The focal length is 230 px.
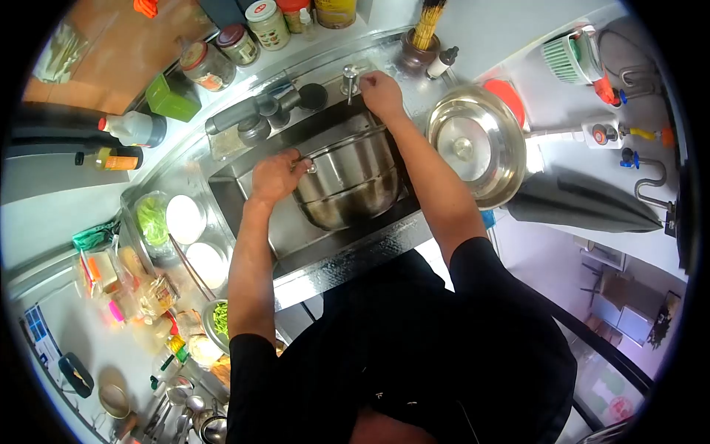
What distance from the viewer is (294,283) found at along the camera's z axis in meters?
0.623

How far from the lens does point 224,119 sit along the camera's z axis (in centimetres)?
25.0

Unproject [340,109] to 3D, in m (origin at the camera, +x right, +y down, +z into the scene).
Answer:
(-0.026, -0.371, 0.714)

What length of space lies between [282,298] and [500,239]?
5.276 ft

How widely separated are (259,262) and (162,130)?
1.565 ft

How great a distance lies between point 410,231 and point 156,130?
761mm

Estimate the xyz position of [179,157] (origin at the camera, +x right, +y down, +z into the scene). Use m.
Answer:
(-0.531, -0.190, 0.552)

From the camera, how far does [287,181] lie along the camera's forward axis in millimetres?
408

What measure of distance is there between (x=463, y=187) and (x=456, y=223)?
0.202 ft

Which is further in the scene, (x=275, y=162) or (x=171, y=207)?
(x=171, y=207)

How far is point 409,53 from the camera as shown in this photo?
0.474m

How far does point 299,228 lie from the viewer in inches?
31.16

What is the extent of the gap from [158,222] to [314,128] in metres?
0.592

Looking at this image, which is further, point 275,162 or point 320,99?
point 320,99

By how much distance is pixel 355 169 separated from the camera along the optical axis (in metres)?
0.517

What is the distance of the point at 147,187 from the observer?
59.3 centimetres

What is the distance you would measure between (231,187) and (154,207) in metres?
0.293

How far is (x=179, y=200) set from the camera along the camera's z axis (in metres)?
0.498

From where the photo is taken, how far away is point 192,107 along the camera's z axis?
40.9cm

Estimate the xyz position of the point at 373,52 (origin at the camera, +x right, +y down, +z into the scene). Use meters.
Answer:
(0.072, -0.472, 0.520)
